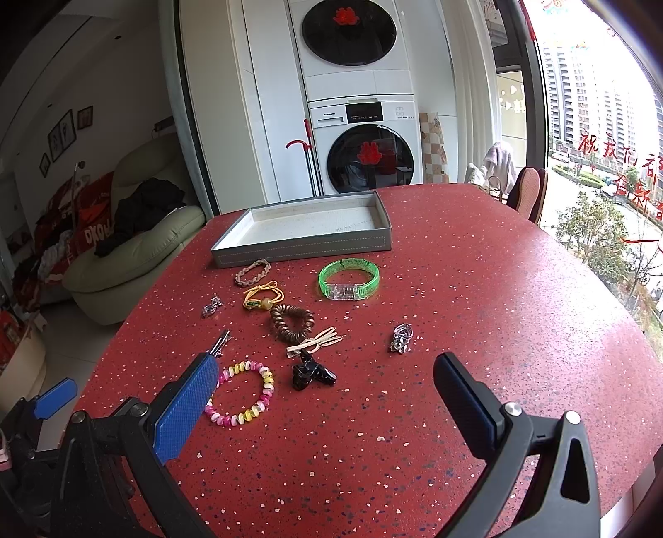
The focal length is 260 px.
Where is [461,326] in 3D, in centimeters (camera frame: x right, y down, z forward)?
(13.8, 4.4, 22.8)

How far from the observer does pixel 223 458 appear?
15.4 cm

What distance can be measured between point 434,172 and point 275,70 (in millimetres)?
1111

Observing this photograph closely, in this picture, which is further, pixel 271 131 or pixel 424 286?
pixel 271 131

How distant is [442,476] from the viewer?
12.1cm

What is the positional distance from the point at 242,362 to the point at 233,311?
0.315 feet

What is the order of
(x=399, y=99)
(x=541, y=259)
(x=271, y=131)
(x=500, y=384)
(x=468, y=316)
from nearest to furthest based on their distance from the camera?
(x=500, y=384) < (x=468, y=316) < (x=541, y=259) < (x=399, y=99) < (x=271, y=131)

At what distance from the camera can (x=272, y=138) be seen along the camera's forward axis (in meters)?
1.264

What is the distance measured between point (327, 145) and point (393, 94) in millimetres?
482

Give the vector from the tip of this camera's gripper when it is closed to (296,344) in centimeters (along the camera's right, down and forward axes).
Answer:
(-2.9, 2.5, 11.9)

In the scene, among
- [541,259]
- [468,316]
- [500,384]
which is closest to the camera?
[500,384]

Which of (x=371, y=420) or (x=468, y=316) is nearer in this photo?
(x=371, y=420)

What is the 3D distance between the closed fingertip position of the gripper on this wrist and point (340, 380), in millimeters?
92

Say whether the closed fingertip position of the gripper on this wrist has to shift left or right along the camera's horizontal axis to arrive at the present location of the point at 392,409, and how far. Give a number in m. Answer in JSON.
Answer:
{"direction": "right", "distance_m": 0.051}

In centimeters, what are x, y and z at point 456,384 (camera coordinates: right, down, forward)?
(5.1, 3.9, 8.3)

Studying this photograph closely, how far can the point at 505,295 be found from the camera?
0.248 m

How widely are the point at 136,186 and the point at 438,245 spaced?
1.811 metres

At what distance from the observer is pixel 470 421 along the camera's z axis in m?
0.069

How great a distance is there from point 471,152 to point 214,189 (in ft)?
4.410

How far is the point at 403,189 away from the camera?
0.618m

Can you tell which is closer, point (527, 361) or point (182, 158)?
point (527, 361)

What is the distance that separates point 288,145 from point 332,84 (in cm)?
45.1

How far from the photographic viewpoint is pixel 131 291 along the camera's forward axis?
1004mm

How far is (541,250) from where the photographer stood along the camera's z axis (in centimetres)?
30.4

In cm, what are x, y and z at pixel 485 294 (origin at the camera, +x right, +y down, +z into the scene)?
(18.9, 1.3, 25.7)

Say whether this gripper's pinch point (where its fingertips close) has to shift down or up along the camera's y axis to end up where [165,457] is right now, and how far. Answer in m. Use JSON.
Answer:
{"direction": "down", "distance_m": 0.020}

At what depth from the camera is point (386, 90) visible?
3.446ft
